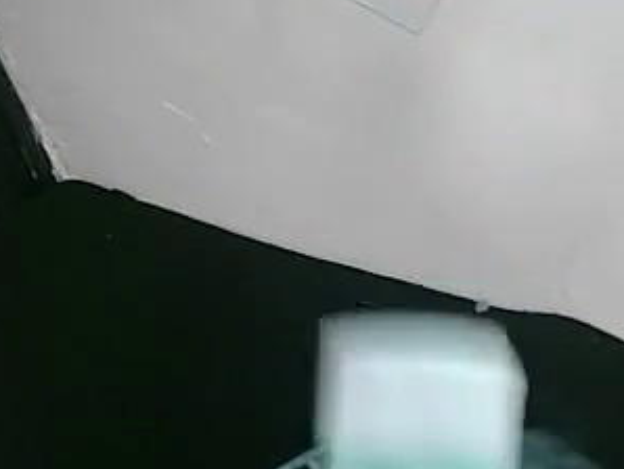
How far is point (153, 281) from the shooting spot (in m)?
0.569

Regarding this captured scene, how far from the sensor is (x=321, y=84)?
471 mm

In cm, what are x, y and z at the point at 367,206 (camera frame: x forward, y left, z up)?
(49.9, -2.9, 1.5)

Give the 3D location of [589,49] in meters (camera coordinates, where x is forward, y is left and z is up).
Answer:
(0.369, -0.108, 0.072)

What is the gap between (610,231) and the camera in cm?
40.5

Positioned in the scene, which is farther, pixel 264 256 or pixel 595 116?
pixel 264 256

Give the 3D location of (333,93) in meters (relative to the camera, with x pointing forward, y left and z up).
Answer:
(0.468, -0.011, 0.068)

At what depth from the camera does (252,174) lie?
0.549m

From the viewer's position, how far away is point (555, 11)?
0.368 meters

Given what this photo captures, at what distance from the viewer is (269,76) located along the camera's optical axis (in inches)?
19.45

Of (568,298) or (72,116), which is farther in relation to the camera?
(72,116)

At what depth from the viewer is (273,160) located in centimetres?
53.0

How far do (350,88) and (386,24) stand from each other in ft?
0.149

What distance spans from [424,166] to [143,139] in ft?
0.711

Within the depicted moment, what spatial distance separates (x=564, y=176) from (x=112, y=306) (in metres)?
0.281

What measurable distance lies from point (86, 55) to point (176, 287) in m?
0.150

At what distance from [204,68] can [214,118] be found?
0.102 feet

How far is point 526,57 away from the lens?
0.388m

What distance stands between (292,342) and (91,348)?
0.383 feet

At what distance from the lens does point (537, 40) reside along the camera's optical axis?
0.380 m
